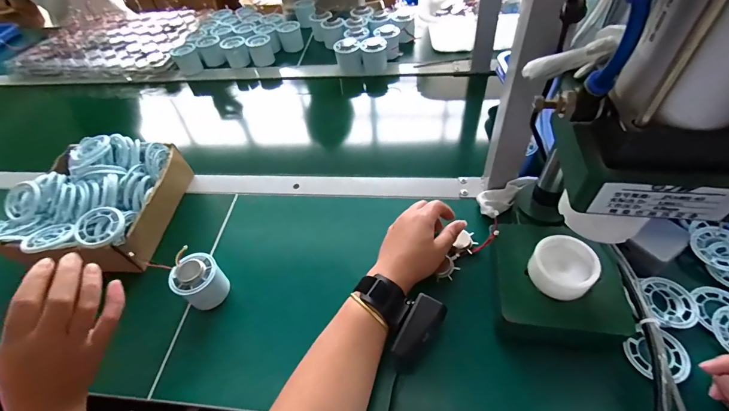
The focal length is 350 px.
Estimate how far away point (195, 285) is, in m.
0.42
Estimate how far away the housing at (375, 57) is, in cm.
75.5
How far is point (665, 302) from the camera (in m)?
0.38
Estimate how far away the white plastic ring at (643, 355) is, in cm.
35.7
